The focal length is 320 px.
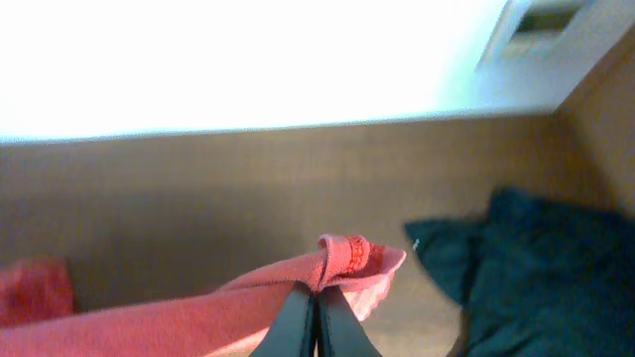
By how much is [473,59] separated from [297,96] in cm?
32.9

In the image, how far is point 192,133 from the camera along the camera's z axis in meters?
0.71

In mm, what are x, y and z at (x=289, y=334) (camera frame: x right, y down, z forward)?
(-5, 30, 61)

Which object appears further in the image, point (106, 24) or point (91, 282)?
point (91, 282)

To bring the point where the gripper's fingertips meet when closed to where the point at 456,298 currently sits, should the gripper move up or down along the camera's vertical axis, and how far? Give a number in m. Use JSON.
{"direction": "down", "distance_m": 0.156}

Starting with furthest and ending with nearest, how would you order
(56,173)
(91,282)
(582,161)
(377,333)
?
(56,173) → (582,161) → (91,282) → (377,333)

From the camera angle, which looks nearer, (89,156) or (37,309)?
(37,309)

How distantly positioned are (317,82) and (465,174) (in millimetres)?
333

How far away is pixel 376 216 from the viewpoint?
1.913 ft

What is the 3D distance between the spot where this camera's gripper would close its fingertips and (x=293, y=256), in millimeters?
472

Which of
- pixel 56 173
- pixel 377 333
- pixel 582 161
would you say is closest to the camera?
pixel 377 333

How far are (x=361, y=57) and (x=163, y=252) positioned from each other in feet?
1.61

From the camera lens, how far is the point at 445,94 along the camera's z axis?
641 mm

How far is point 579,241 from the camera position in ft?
1.74

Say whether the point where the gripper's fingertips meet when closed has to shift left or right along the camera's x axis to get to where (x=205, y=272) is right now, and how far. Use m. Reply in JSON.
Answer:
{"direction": "left", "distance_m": 0.186}

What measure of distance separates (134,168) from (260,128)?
0.904 ft

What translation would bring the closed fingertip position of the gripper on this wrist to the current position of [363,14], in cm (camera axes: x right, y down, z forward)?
(7.5, -28.5, 39.6)

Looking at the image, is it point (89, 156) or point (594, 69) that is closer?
point (594, 69)

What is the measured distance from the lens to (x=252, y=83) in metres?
0.60

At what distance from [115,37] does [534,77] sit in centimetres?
74.5

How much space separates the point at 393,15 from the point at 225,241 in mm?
468

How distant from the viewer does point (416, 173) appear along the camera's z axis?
625 millimetres

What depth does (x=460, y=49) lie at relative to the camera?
0.55m

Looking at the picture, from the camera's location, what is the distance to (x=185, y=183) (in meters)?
0.64

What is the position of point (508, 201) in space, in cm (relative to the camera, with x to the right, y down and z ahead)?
(34.9, 4.4, 57.6)

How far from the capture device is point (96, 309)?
1.726 feet

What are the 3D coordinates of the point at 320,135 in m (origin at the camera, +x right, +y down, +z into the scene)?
(0.013, -0.089, 0.686)
